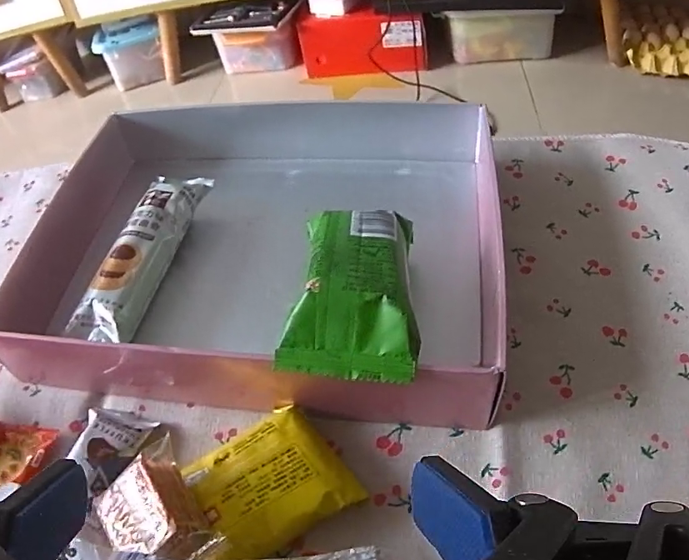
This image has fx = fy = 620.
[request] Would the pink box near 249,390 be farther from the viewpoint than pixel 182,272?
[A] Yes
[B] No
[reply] B
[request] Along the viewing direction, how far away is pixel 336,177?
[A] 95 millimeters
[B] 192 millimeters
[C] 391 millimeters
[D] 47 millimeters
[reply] C
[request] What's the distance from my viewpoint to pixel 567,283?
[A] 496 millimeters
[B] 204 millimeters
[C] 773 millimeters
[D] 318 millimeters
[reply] D
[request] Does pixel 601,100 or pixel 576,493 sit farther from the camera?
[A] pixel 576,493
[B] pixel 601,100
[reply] B
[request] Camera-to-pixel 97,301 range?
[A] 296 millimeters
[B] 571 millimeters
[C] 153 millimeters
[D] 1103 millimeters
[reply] A
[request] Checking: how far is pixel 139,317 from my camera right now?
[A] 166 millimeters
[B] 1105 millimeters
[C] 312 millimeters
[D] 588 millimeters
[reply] C
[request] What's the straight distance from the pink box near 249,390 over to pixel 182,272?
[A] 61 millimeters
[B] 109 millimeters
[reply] B
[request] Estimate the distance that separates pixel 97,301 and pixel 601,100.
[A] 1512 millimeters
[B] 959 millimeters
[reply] B
